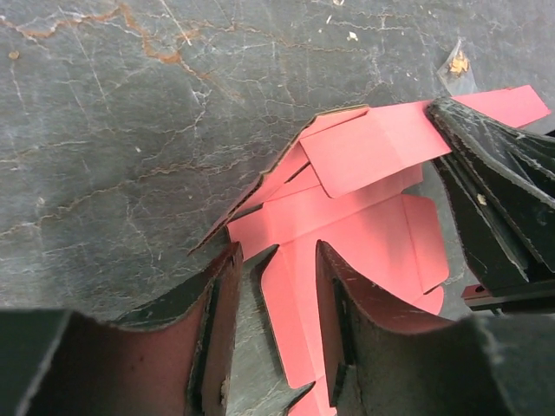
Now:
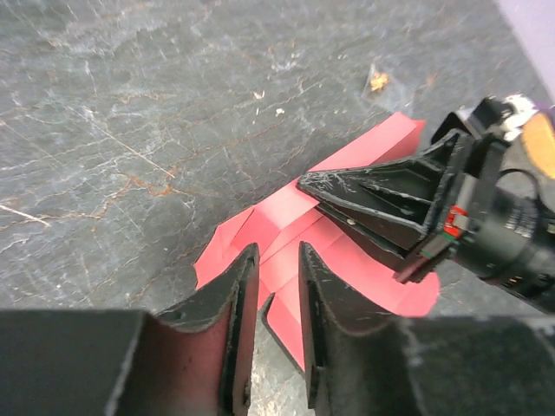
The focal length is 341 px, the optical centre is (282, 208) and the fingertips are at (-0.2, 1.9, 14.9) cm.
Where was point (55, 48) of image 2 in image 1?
out of view
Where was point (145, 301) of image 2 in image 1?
[71, 223]
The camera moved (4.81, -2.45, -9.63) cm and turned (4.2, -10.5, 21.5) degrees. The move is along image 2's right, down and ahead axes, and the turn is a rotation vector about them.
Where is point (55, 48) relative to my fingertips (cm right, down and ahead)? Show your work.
In image 1: out of view, so can't triangulate
Depth ≈ 26.2 cm
Right of the camera ≈ -17.7 cm
Down from the camera ≈ -12.5 cm
Offset = (right, down, depth) − fingertips = (-17.7, -12.5, 26.2) − (-0.2, 1.9, 14.9) = (-17.5, -14.4, 11.3) cm
Would the fingertips close on that exact spot? no
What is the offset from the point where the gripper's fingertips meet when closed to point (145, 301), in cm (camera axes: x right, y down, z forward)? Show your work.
In image 1: (71, 223)
Lens distortion: small
With the camera's turn undone = (71, 223) rotated by (-4.2, 10.5, -21.5) degrees = (169, 305)
Parallax in x = 169 − 145 = 24 px
Pixels from centre = 169 − 282 = -113 px
Depth = (focal length × move right − pixels from centre × move ahead) ÷ parallax = (341 × 4.81 − (-113) × (-9.63)) ÷ 24 = (1640.21 − 1088.19) ÷ 24 = 552.02 ÷ 24 = 23.0 cm
Right of the camera = (x − centre x) × depth ÷ focal length = (145 − 282) × 23.0 ÷ 341 = -9.2 cm
Down from the camera = (y − centre y) × depth ÷ focal length = (301 − 208) × 23.0 ÷ 341 = 6.3 cm
Offset = (right, down, depth) − fingertips = (-9.2, 6.3, 23.0) − (-0.2, 1.9, 14.9) = (-9.0, 4.4, 8.1) cm
Would the fingertips close on that exact spot? no
